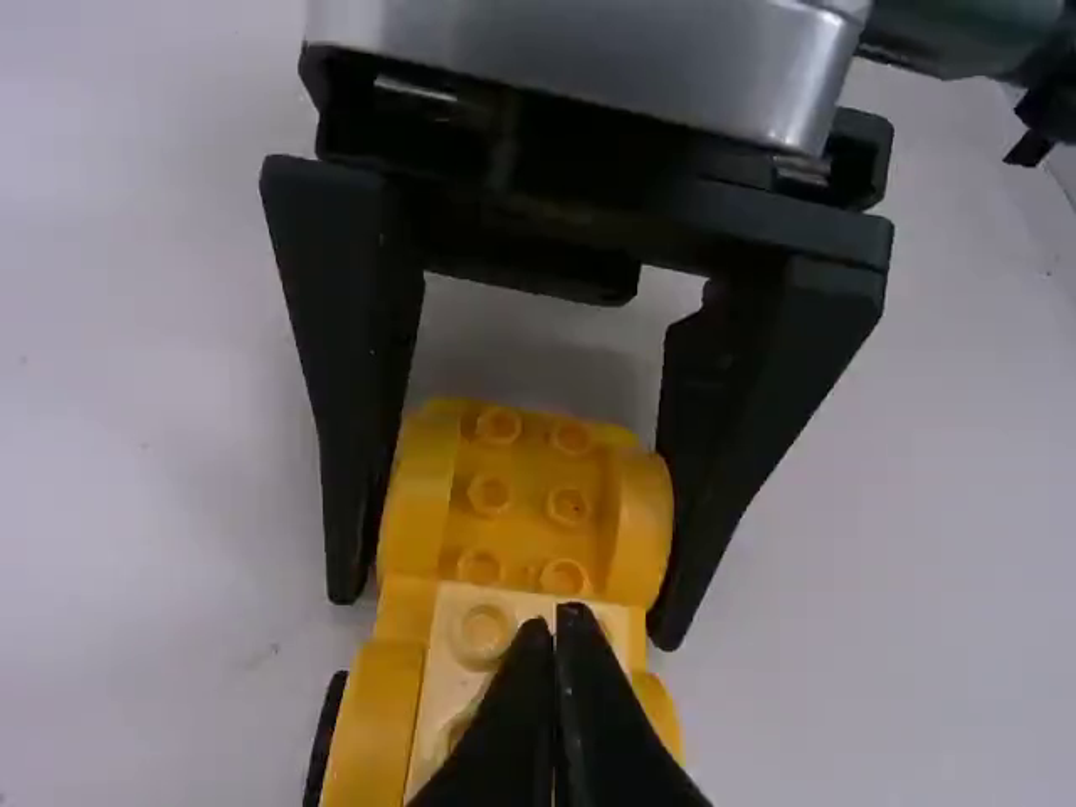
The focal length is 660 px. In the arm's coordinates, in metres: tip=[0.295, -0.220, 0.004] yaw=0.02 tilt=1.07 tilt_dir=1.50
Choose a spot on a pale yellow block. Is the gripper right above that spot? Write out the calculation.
Pale yellow block: at (479, 627)
Where the gripper would land: (518, 708)
Error right in the picture ≈ -0.011 m
Error up in the picture ≈ 0.005 m
Picture right, in the arm's axes = (cos(yaw), sin(yaw)) = (cos(0.02), sin(0.02)) = (1.000, 0.020)
Picture up, in the arm's axes = (-sin(yaw), cos(yaw)) = (-0.020, 1.000)
Move = error right × picture right + error up × picture up = -0.011 × (1.000, 0.020) + 0.005 × (-0.020, 1.000) = (-0.011, 0.005) m
New position = tip + move = (0.295, -0.220) + (-0.011, 0.005) = (0.284, -0.215) m
Length of the move = √((-0.011)² + 0.005²) = 0.012 m
Lined up (within 0.02 m)? 0.012 < 0.02, so yes
